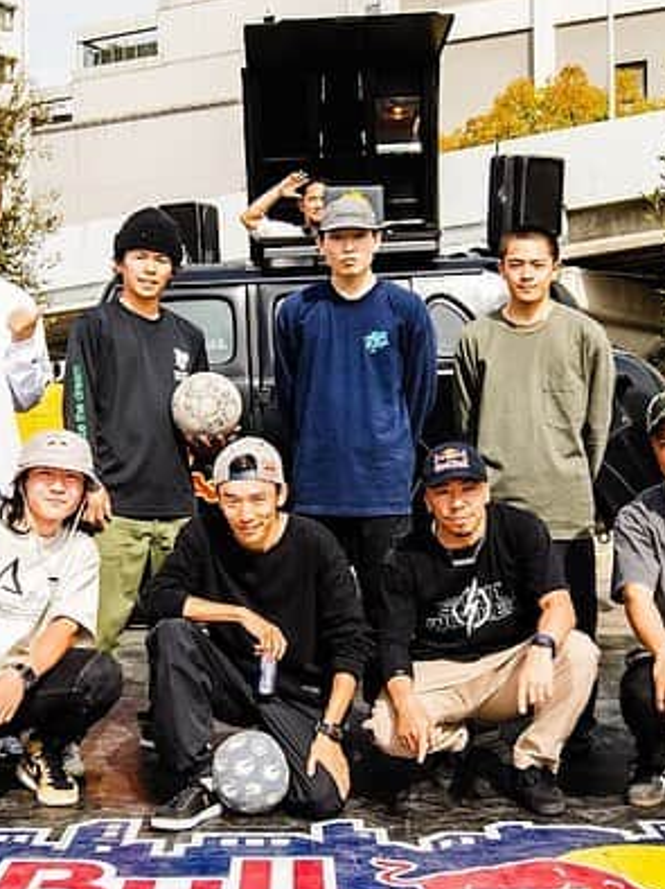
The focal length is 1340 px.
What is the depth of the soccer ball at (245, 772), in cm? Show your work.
Endpoints: (251, 729), (251, 816)
Real size ≈ 29.2 cm
Size in the image = 816 - 729 = 87 px
Depth = focal length · real size / size in the image = 1340 · 29.2 / 87 = 449.7 cm
